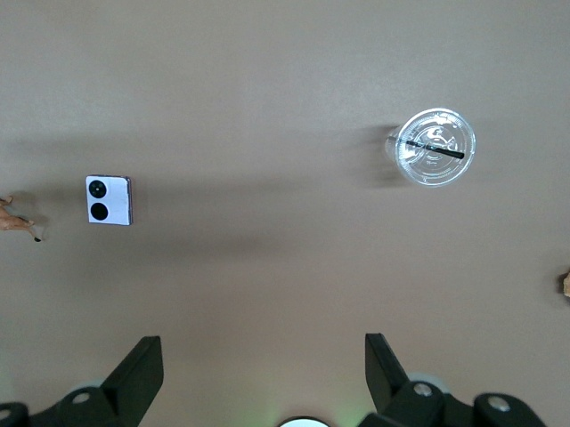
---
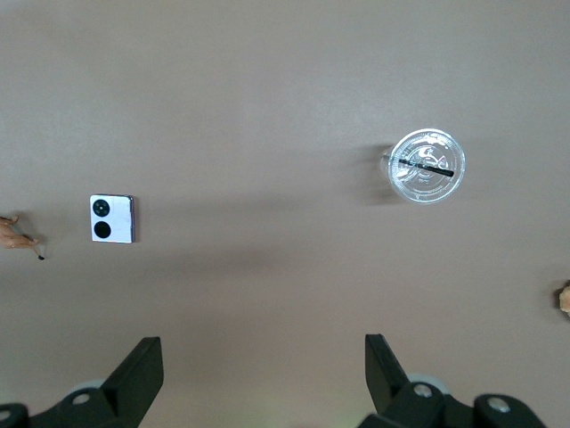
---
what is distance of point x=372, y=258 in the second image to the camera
about 24.3 in
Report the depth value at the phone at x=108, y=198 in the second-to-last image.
about 23.5 in
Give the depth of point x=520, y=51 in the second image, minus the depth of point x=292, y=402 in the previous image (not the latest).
-5.9 in
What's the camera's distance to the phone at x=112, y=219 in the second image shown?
about 24.2 in
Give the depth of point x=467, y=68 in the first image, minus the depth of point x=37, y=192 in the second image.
-4.0 in
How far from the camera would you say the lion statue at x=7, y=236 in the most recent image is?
about 24.2 in
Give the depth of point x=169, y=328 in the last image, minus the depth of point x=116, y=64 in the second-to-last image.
4.0 in
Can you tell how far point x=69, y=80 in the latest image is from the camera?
about 23.4 in
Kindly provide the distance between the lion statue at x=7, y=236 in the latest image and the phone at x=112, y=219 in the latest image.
about 7.6 in
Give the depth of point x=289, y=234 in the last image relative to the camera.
about 24.4 in
